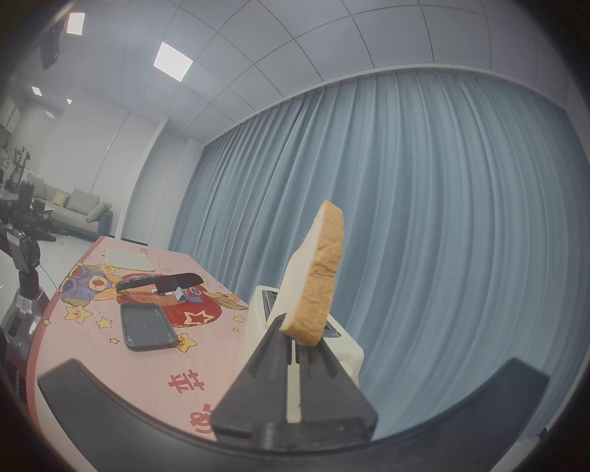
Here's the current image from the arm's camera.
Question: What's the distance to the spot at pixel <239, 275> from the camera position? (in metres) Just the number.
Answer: 1.331

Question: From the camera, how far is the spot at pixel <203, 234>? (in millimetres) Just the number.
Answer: 2037

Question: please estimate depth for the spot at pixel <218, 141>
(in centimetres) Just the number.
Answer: 285.4

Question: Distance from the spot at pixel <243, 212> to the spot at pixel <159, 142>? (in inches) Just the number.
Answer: 134.8

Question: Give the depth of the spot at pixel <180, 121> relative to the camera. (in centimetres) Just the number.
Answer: 247.2

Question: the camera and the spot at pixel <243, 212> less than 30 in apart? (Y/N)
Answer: N

